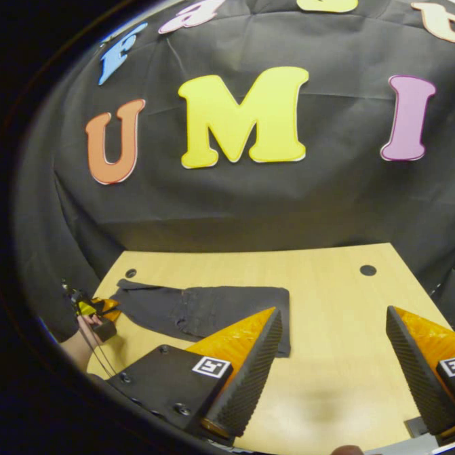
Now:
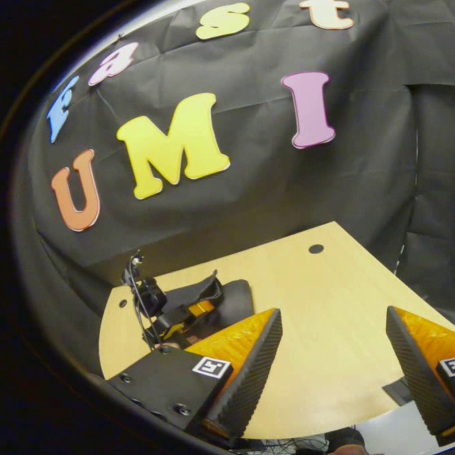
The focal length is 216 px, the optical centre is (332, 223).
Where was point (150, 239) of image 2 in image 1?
[186, 214]
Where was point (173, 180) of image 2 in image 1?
[233, 156]
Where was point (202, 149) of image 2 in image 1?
[277, 131]
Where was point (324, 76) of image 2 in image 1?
[431, 88]
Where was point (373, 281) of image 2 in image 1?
hidden
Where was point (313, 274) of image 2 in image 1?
[360, 298]
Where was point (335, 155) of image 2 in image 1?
[414, 175]
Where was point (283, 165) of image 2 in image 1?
[362, 173]
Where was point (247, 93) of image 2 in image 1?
[344, 82]
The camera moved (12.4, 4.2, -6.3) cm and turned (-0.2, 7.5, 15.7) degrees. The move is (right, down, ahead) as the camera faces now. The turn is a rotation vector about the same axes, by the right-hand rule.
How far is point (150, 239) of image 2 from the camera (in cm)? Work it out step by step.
Match in image 1: (186, 214)
Lens distortion: too large to triangulate
Estimated depth ~ 56.7 cm
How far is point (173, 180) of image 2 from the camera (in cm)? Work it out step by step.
Match in image 1: (233, 156)
Lens distortion: too large to triangulate
Estimated depth ~ 53.8 cm
